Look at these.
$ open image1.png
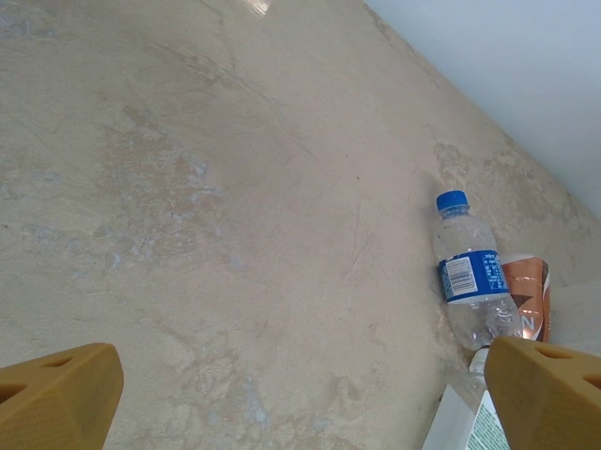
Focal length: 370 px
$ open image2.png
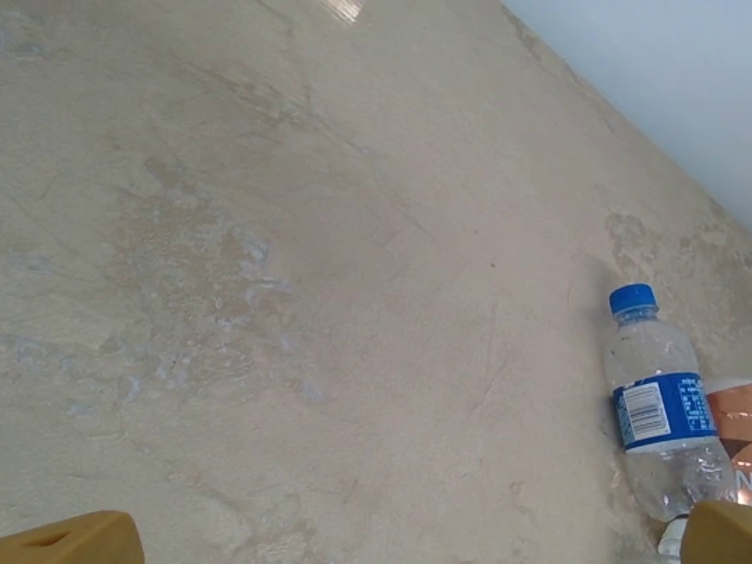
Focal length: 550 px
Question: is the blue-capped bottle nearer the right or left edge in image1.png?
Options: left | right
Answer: right

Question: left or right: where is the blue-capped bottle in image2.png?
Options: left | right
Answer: right

